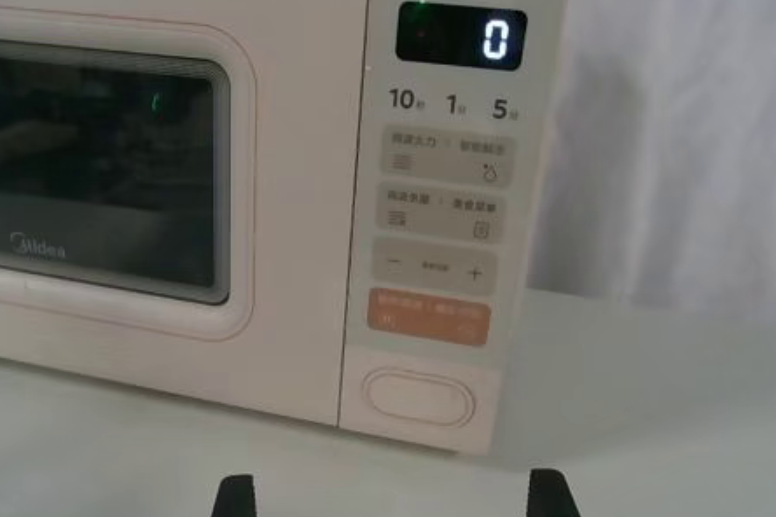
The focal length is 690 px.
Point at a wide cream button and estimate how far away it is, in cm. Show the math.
Location: (416, 397)
Endpoints: (364, 388), (474, 407)
Apparent size = sqrt((474 - 364)^2 + (407 - 388)^2) = 112 px
Real size ≈ 5.7 cm
Depth = focal length * real size / apparent size = 690 * 5.7 / 112 = 35.1 cm
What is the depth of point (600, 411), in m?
0.425
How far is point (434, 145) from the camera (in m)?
0.303
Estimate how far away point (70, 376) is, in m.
0.415
